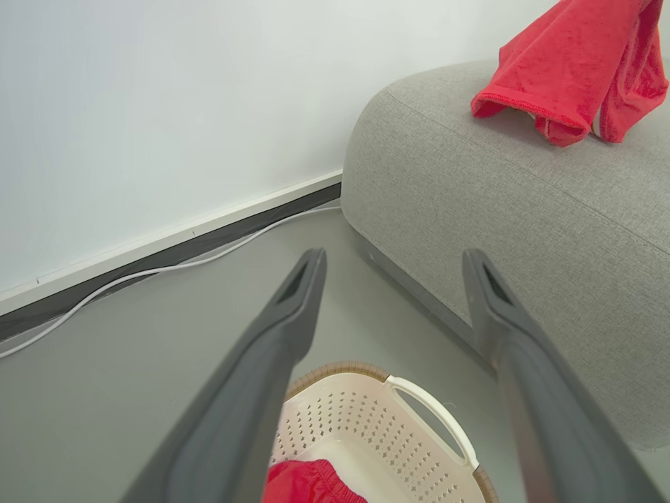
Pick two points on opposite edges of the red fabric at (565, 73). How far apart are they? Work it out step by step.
Physical size: about 17.1 cm
Endpoints: (495, 73), (663, 73)
Apparent size = 663 - 495 = 168 px
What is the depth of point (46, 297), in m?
0.41
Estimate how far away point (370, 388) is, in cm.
34.0
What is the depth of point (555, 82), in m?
0.32
